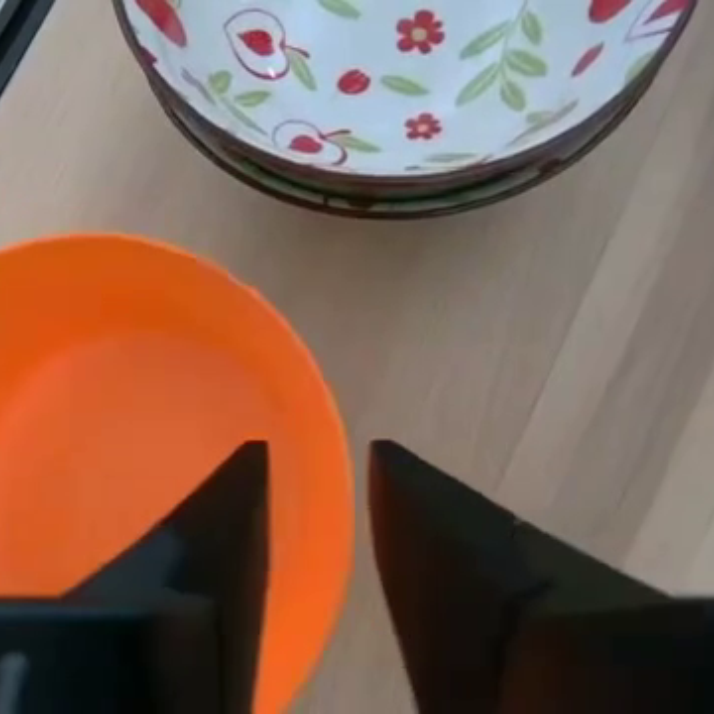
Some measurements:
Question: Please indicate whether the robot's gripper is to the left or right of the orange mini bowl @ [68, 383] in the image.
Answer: Right.

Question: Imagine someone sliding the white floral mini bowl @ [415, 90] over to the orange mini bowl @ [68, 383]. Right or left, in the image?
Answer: Left.

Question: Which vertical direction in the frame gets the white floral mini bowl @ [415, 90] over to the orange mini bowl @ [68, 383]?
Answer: Down.

